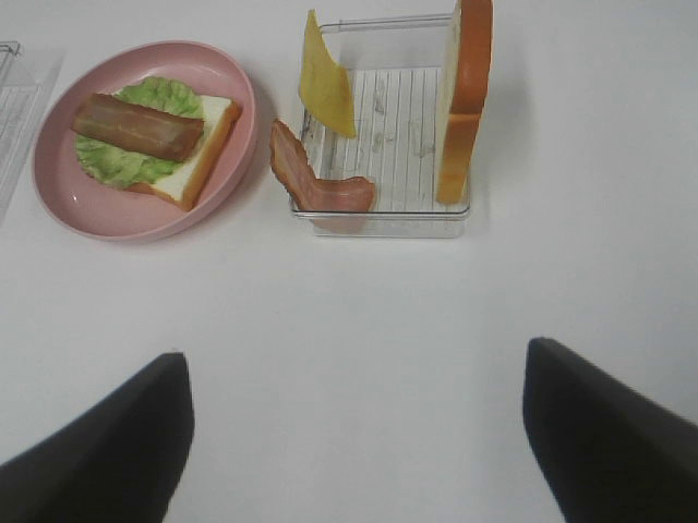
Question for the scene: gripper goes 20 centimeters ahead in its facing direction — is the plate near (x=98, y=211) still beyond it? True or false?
True
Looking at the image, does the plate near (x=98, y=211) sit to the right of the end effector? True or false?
False
